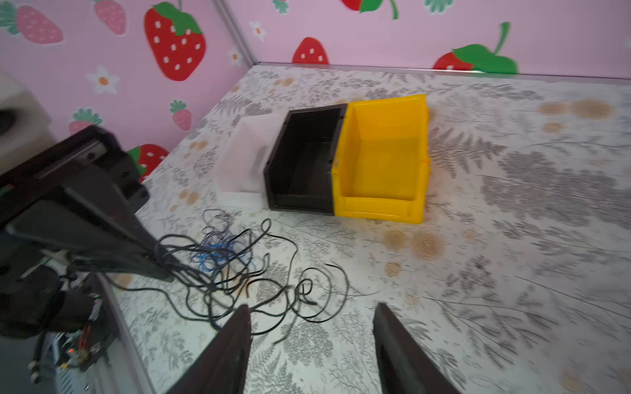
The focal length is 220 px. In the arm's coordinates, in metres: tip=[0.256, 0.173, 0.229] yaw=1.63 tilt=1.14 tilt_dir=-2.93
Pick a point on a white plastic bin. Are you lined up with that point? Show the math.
White plastic bin: at (237, 174)
Spot straight below the gripper: (367, 351)
Gap right in the picture ≈ -0.223 m
Gap up in the picture ≈ 0.295 m
Picture right, in the arm's axes = (cos(yaw), sin(yaw)) = (cos(1.63), sin(1.63)) = (-0.059, 0.998)
Picture up, in the arm's axes = (-sin(yaw), cos(yaw)) = (-0.998, -0.059)
Move = gap right × picture right + gap up × picture up = -0.223 × (-0.059, 0.998) + 0.295 × (-0.998, -0.059) = (-0.281, -0.240) m
New position = tip + move = (0.256, 0.173) + (-0.281, -0.240) = (-0.025, -0.067) m
Length of the move = √((-0.281)² + (-0.240)²) = 0.370 m
Lined up (within 0.02 m)? 0.370 ≥ 0.02, so no
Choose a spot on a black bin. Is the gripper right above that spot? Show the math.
Black bin: at (296, 173)
Spot straight below the gripper: (367, 351)
Gap right in the picture ≈ -0.096 m
Gap up in the picture ≈ 0.280 m
Picture right, in the arm's axes = (cos(yaw), sin(yaw)) = (cos(1.63), sin(1.63)) = (-0.059, 0.998)
Picture up, in the arm's axes = (-sin(yaw), cos(yaw)) = (-0.998, -0.059)
Move = gap right × picture right + gap up × picture up = -0.096 × (-0.059, 0.998) + 0.280 × (-0.998, -0.059) = (-0.274, -0.112) m
New position = tip + move = (0.256, 0.173) + (-0.274, -0.112) = (-0.018, 0.061) m
Length of the move = √((-0.274)² + (-0.112)²) = 0.296 m
Lined up (within 0.02 m)? 0.296 ≥ 0.02, so no
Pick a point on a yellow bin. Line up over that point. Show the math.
Yellow bin: at (380, 174)
Spot straight below the gripper: (367, 351)
Gap right in the picture ≈ 0.059 m
Gap up in the picture ≈ 0.232 m
Picture right, in the arm's axes = (cos(yaw), sin(yaw)) = (cos(1.63), sin(1.63)) = (-0.059, 0.998)
Picture up, in the arm's axes = (-sin(yaw), cos(yaw)) = (-0.998, -0.059)
Move = gap right × picture right + gap up × picture up = 0.059 × (-0.059, 0.998) + 0.232 × (-0.998, -0.059) = (-0.235, 0.045) m
New position = tip + move = (0.256, 0.173) + (-0.235, 0.045) = (0.021, 0.218) m
Length of the move = √((-0.235)² + 0.045²) = 0.239 m
Lined up before the move (within 0.02 m)? 0.239 ≥ 0.02, so no
